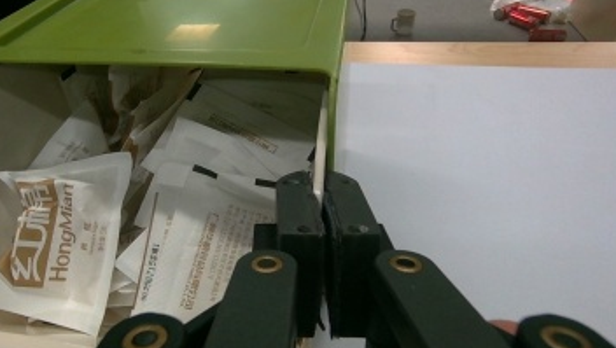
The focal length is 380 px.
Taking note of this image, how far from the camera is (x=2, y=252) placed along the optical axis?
0.422ft

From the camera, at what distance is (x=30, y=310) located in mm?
117

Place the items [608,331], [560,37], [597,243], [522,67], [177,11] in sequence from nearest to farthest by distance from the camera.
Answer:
[177,11], [608,331], [597,243], [522,67], [560,37]

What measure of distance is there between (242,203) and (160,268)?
0.114ft

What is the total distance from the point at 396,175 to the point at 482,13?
193.4 cm

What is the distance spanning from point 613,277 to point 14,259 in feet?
0.872

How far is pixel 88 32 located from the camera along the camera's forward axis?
0.455 ft

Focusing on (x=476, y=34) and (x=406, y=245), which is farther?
(x=476, y=34)

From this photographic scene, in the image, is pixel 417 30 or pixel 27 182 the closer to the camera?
pixel 27 182

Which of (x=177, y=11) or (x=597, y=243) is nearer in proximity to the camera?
(x=177, y=11)

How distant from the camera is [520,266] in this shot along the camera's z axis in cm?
20.6

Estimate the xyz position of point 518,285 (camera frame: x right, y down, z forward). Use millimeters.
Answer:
(106, 57, 198)

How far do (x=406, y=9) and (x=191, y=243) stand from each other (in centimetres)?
189.7

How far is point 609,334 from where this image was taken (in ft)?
0.591

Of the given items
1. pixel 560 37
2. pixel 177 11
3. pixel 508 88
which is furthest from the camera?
pixel 560 37

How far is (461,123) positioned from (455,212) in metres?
0.090

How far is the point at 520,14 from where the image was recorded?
1.753m

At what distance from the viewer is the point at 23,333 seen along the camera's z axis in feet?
0.382

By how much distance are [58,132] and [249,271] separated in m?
0.146

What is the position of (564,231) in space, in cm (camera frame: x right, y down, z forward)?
(14.3, 3.2, 22.1)

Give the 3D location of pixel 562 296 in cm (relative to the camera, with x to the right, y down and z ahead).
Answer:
(12.5, 6.0, 19.4)

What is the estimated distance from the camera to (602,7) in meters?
1.587

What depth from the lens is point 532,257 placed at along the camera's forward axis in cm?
20.9
